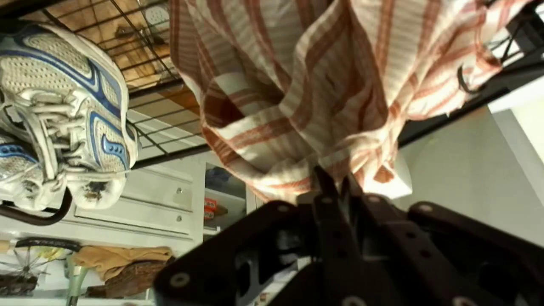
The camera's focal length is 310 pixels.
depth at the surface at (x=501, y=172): 196.2 cm
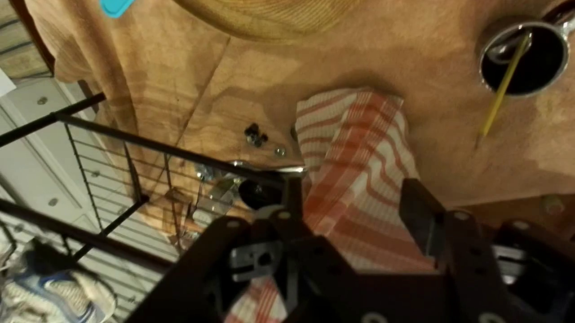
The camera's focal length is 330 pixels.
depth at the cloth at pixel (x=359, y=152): 34.9 cm
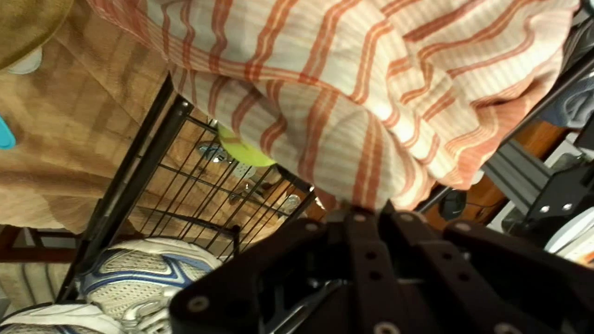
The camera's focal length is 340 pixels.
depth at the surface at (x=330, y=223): 13.3 cm
